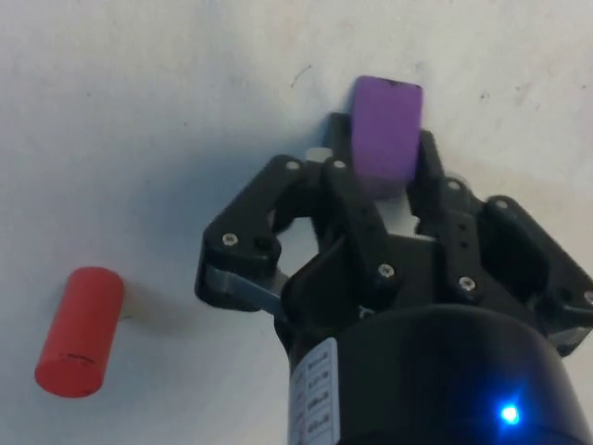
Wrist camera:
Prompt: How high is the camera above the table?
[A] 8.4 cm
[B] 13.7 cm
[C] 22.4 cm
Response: C

